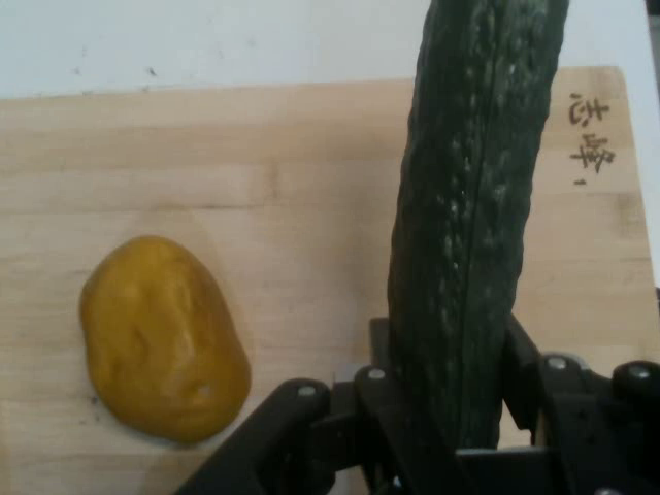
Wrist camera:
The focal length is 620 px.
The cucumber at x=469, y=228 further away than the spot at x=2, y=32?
no
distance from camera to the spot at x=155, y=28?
36.0 cm
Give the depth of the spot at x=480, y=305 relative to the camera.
14.8 cm
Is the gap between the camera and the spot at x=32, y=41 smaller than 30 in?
yes
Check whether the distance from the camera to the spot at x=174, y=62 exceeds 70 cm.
no
